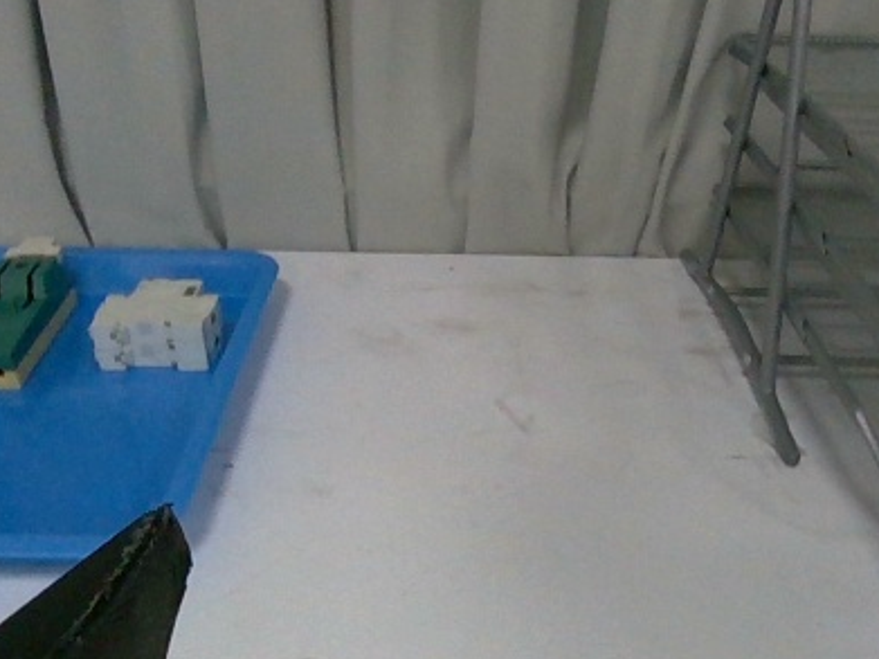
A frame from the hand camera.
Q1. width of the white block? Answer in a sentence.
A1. That'd be about 84mm.

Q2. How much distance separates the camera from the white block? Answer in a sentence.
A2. It's roughly 579mm from the lens.

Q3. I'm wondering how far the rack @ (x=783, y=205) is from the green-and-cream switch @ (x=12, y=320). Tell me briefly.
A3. Approximately 499mm.

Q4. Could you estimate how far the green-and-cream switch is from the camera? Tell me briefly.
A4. Maybe 600mm.

